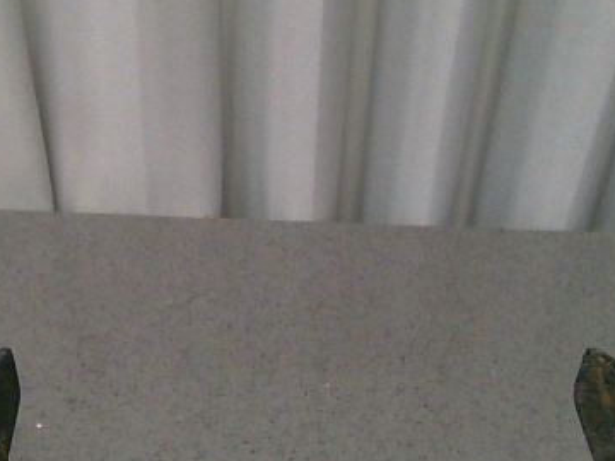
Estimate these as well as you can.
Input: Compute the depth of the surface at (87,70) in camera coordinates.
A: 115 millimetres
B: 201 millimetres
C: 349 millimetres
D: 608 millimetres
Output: D: 608 millimetres
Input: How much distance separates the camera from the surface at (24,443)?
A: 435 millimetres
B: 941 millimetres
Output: A: 435 millimetres
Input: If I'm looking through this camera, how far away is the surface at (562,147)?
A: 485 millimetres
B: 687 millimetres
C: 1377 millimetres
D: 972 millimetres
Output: B: 687 millimetres
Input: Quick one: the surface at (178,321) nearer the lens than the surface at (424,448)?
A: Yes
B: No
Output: B: No
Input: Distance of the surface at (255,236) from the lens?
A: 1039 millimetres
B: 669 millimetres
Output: B: 669 millimetres
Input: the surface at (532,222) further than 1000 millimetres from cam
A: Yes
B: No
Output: B: No
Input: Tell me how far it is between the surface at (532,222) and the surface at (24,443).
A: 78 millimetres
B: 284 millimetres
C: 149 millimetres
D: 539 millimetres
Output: D: 539 millimetres
